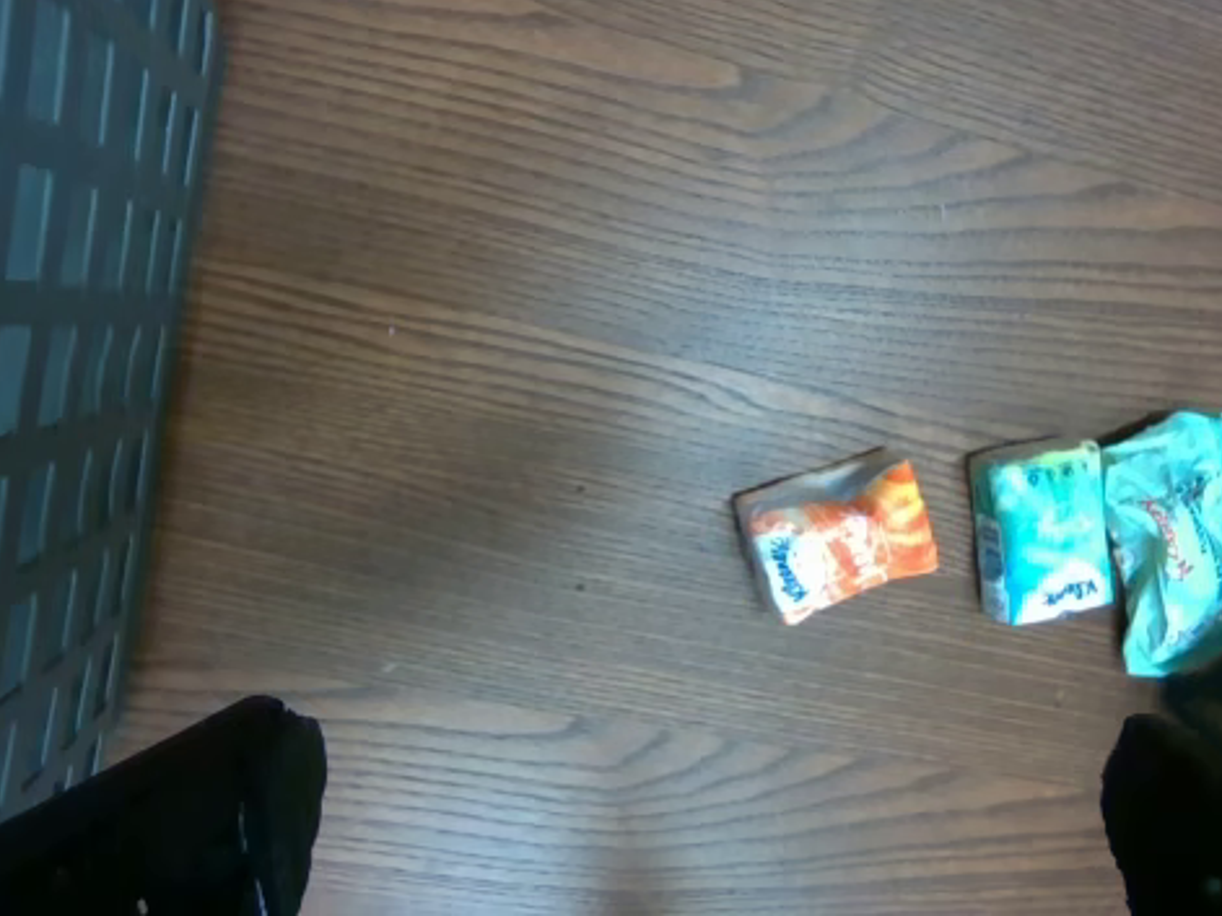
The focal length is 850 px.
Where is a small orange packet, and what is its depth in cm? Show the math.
Position in the image: (836, 522)
Endpoints: (753, 563), (925, 506)
Span in the image = √((925 - 753)² + (563 - 506)²) = 181 px
True span ≈ 7.5 cm
Depth = focal length × true span / span in the image = 850 × 7.5 / 181 = 35.2 cm
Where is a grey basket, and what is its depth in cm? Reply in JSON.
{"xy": [40, 76], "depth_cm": 18.5}
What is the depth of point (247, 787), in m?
0.09
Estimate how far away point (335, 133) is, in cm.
32.5
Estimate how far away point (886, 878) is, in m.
0.40
